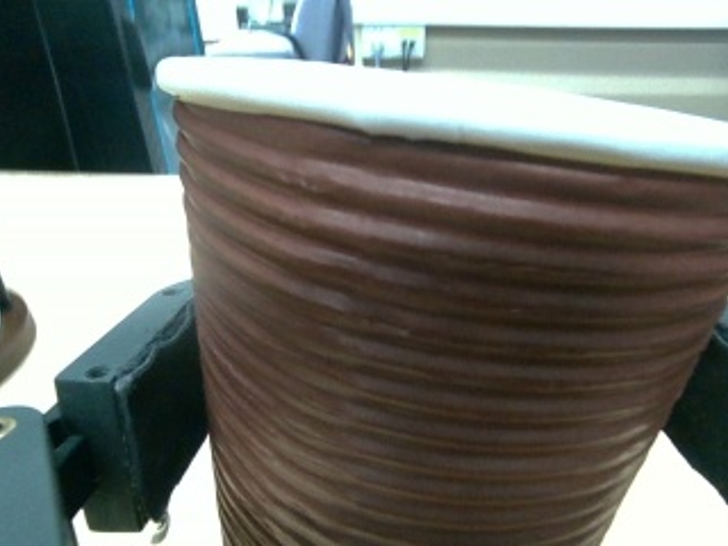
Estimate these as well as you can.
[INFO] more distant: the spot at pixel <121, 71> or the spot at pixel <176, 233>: The spot at pixel <121, 71>.
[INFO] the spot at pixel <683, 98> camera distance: 1.4 meters.
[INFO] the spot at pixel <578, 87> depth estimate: 1.4 meters.
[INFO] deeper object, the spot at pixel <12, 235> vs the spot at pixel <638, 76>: The spot at pixel <638, 76>.
